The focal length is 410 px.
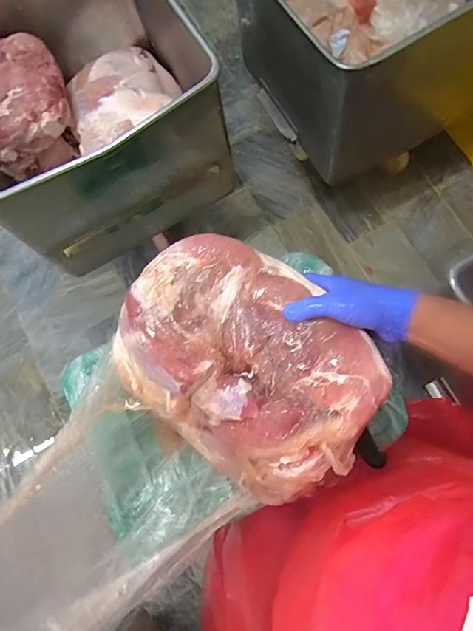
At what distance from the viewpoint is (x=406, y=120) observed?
1.364 m

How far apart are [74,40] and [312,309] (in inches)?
53.39

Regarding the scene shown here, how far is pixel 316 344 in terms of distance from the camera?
0.466 metres

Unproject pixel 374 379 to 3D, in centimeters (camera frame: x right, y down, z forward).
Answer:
(14.6, 6.8, 43.8)

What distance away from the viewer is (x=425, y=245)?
147.8cm

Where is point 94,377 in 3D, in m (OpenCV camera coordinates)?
(-0.194, 0.086, 0.568)

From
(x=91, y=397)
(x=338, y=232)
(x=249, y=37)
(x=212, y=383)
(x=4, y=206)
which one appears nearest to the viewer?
(x=212, y=383)

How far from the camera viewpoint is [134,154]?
100.6 cm

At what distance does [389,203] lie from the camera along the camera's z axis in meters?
1.625

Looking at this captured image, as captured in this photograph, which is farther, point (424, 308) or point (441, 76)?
point (441, 76)

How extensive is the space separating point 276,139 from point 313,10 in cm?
43.2

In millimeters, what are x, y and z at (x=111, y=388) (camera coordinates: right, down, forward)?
(-175, 102, 580)

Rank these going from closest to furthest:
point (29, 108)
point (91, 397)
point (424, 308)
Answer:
point (424, 308) → point (91, 397) → point (29, 108)

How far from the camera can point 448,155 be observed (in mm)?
1543

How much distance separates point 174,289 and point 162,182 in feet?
2.291

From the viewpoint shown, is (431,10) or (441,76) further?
(441,76)

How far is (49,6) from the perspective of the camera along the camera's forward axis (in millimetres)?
1200

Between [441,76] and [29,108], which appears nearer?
[29,108]

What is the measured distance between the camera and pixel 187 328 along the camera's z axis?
0.492 meters

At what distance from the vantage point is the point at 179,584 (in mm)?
1308

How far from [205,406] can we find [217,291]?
0.138 m

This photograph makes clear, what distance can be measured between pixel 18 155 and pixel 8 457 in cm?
98.7

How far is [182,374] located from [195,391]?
2.6 cm
